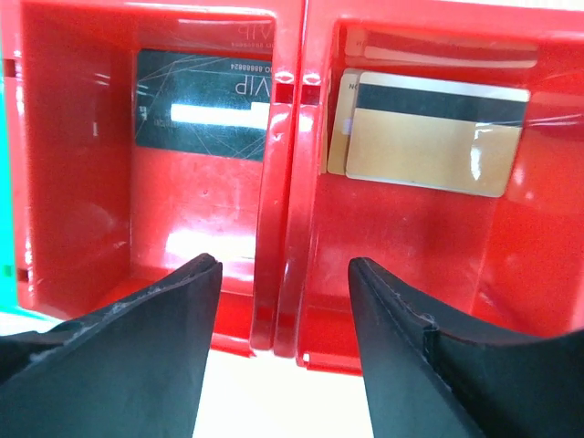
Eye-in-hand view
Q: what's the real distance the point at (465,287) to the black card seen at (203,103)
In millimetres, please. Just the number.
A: 188
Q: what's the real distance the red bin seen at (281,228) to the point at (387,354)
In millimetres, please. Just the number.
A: 62
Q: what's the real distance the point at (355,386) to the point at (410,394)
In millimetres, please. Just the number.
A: 175
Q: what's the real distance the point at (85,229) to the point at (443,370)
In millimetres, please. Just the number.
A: 188
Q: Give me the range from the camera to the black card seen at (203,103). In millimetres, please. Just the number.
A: 206
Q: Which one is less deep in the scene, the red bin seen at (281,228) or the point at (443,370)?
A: point at (443,370)
